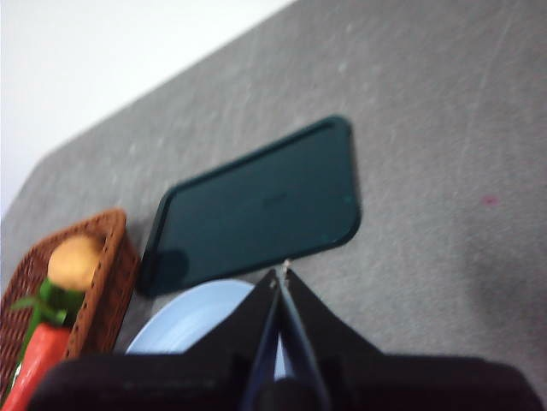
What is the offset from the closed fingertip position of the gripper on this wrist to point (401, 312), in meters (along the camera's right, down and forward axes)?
(0.082, 0.045, 0.143)

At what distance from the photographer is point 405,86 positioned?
15.38 inches

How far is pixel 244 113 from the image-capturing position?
54.4cm

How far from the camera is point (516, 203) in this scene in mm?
264

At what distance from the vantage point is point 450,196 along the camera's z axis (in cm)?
29.4

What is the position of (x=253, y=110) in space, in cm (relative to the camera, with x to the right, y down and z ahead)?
(-3.7, -13.0, 53.3)

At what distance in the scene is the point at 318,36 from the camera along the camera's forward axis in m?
0.551

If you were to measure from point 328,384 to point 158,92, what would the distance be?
821 millimetres

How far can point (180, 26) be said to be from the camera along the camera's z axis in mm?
730

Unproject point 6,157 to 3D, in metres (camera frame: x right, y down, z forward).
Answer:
(-0.723, -0.122, 1.020)

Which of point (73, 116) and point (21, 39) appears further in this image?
point (73, 116)

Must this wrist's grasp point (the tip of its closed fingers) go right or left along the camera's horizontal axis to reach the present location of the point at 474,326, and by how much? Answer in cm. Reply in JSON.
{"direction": "right", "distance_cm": 11.8}

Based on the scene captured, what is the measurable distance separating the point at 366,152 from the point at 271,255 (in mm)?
133

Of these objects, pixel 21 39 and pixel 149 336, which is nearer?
pixel 149 336

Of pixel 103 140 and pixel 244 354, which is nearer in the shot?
pixel 244 354

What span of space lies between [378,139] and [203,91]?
0.399 meters

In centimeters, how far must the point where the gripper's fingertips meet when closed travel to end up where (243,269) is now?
24.6

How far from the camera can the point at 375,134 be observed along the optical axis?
0.375m

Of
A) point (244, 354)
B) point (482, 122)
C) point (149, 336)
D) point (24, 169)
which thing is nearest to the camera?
point (244, 354)

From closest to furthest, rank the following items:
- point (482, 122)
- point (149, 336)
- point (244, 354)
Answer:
point (244, 354), point (482, 122), point (149, 336)

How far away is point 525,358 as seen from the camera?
0.213 metres

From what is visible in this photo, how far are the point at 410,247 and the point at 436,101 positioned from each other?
15.0 cm

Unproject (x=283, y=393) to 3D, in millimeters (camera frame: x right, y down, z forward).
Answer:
(1, 35, 71)

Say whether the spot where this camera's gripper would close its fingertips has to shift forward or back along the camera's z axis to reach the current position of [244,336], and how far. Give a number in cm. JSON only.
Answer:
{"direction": "back", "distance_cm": 3.8}

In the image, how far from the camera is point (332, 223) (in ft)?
1.095

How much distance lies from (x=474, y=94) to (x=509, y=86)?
0.027 meters

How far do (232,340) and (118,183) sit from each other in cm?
62.0
